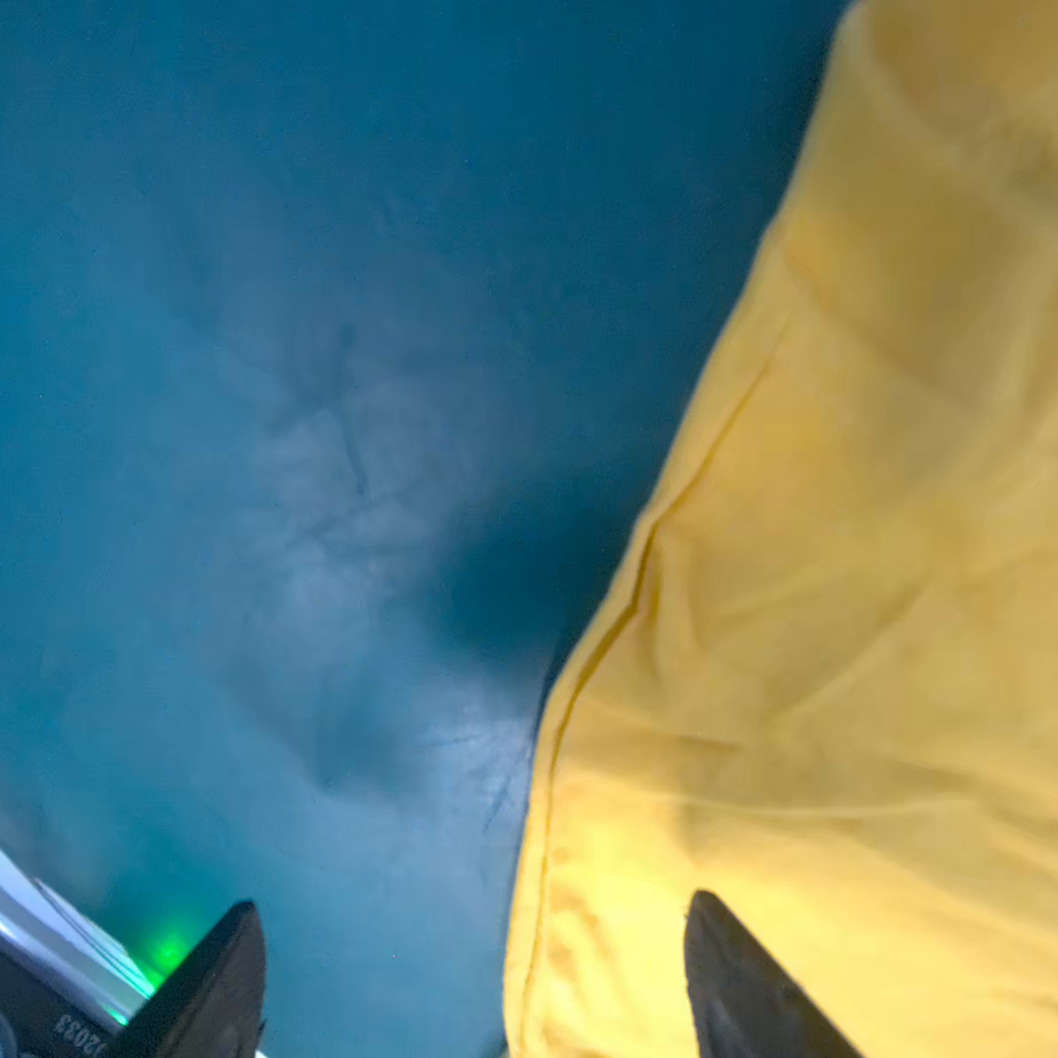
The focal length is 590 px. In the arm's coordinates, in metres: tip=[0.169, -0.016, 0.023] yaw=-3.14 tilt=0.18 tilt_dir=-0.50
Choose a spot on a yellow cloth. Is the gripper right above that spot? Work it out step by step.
Yellow cloth: pixel (936, 707)
Going straight down, the gripper lands at: (483, 804)
Error right in the picture ≈ 0.068 m
Error up in the picture ≈ 0.030 m
Picture right, in the arm's axes = (cos(yaw), sin(yaw)) = (cos(-3.14), sin(-3.14)) = (-1.000, -0.002)
Picture up, in the arm's axes = (-sin(yaw), cos(yaw)) = (0.002, -1.000)
Move = error right · picture right + error up · picture up = 0.068 · (-1.000, -0.002) + 0.030 · (0.002, -1.000) = (-0.068, -0.030) m
New position = tip + move = (0.169, -0.016) + (-0.068, -0.030) = (0.101, -0.046) m
Distance to move = √((-0.068)² + (-0.030)²) = 0.074 m
Lined up (within 0.02 m)? 0.074 ≥ 0.02, so no
